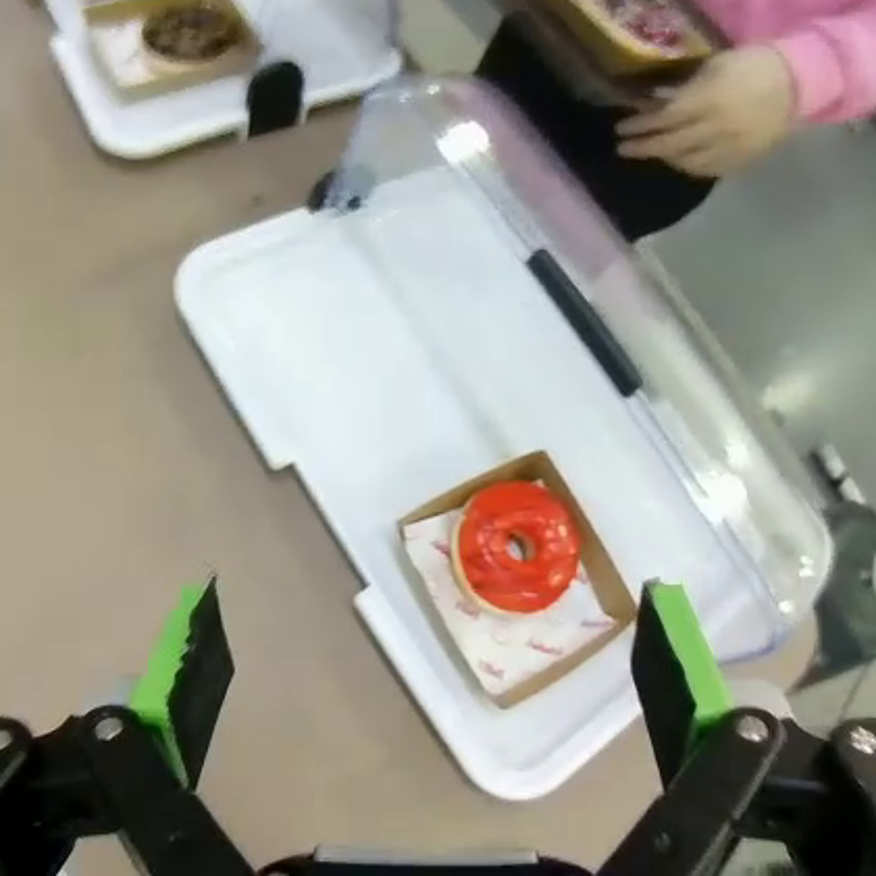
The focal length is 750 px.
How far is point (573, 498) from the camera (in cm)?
53.3
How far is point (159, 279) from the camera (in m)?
0.554
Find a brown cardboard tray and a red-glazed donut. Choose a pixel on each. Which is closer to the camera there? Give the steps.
Brown cardboard tray: pixel (111, 21), depth ≈ 63.7 cm
Red-glazed donut: pixel (519, 542), depth ≈ 52.2 cm
Depths: 52.2 < 63.7
Closer: red-glazed donut
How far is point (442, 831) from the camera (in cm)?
44.0
